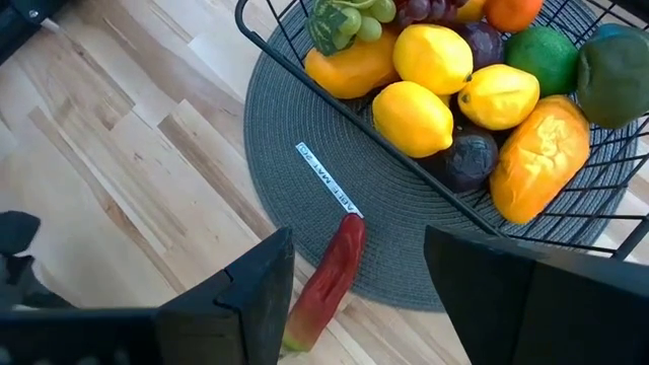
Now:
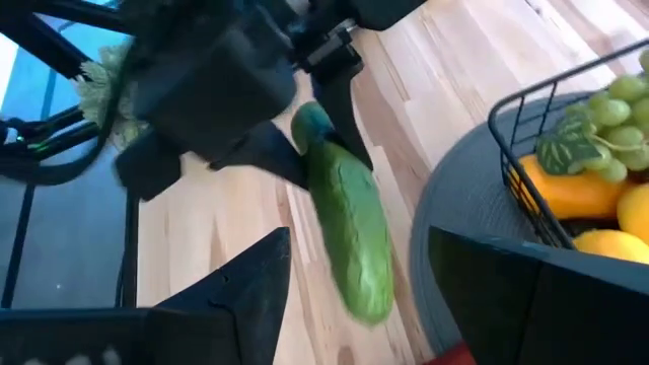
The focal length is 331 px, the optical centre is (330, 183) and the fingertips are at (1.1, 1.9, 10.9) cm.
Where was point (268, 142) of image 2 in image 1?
out of view
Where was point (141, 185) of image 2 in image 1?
out of view
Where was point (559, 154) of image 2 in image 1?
[321, 32]
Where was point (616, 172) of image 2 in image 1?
[374, 30]
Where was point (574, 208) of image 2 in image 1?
[366, 79]
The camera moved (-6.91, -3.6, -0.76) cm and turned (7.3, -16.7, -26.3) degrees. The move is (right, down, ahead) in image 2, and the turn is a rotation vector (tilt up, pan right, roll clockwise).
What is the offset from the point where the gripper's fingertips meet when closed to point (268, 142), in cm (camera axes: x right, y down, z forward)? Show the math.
Same point in image 1: out of view, so can't triangulate
Depth by eye ≈ 17.9 cm
Right of the camera = (x − centre x) × depth / focal length = (268 − 330) × 17.9 / 331 = -3.4 cm
Down from the camera = (y − centre y) × depth / focal length = (142 − 183) × 17.9 / 331 = -2.2 cm
Offset = (right, down, depth) − fingertips = (-3.4, -2.2, 17.9) − (1.1, 1.9, 10.9) = (-4.5, -4.1, 7.0) cm
Would the fingertips close on that exact spot? no
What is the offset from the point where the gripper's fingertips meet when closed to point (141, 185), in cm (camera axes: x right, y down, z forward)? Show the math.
Same point in image 1: out of view, so can't triangulate
Depth by eye ≈ 15.9 cm
Right of the camera = (x − centre x) × depth / focal length = (141 − 330) × 15.9 / 331 = -9.1 cm
Down from the camera = (y − centre y) × depth / focal length = (185 − 183) × 15.9 / 331 = 0.1 cm
Offset = (right, down, depth) − fingertips = (-9.1, 0.1, 15.9) − (1.1, 1.9, 10.9) = (-10.2, -1.8, 5.0) cm
Would the fingertips close on that exact spot? no
